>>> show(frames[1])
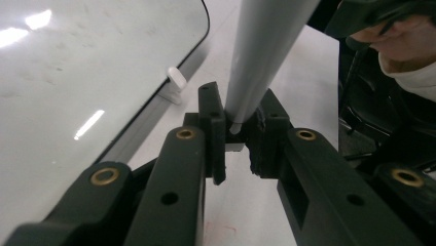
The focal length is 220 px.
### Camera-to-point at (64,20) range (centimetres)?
About 13.5 cm

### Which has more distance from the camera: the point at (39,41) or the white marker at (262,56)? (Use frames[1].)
The point at (39,41)

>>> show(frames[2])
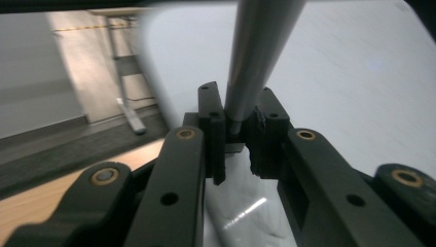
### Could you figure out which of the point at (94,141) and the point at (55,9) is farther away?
The point at (94,141)

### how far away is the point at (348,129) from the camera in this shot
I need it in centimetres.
About 16.8 cm

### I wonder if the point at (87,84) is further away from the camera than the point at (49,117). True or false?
True

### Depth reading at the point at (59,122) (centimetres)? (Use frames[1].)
About 12.7 cm

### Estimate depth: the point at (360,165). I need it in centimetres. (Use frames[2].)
About 16.0 cm

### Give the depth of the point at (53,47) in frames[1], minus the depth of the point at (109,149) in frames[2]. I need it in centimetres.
-112.3 cm

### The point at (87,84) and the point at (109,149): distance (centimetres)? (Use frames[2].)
About 89.2 cm

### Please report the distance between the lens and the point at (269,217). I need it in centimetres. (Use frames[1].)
About 18.9 cm

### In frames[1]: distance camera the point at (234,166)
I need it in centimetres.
About 20.6 cm

